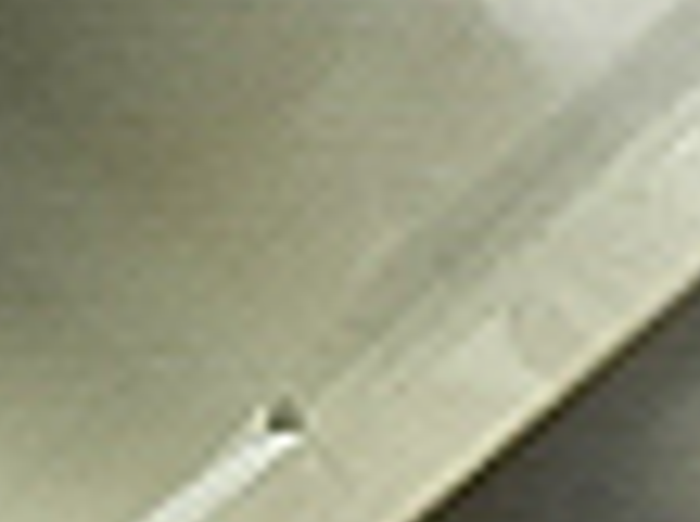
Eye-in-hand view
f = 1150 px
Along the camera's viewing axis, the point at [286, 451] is 718 mm out.
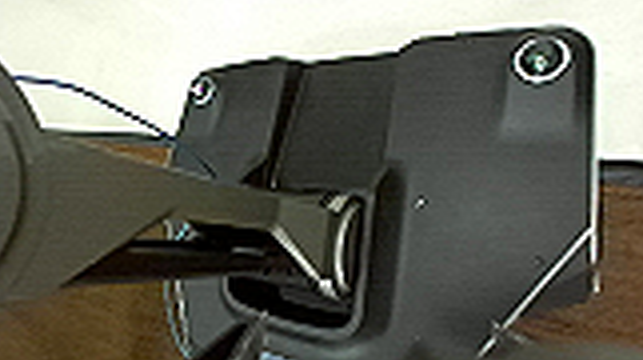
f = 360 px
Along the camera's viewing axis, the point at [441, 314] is 401 mm out.
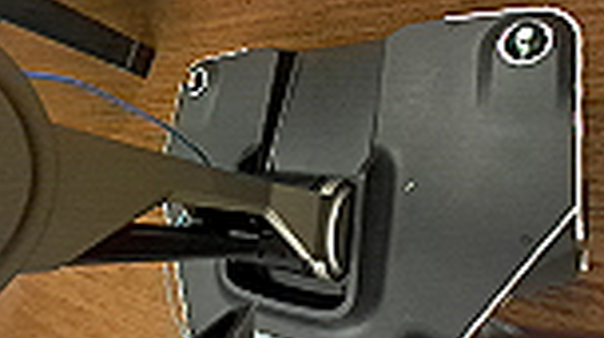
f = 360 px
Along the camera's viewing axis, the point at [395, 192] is 451 mm out.
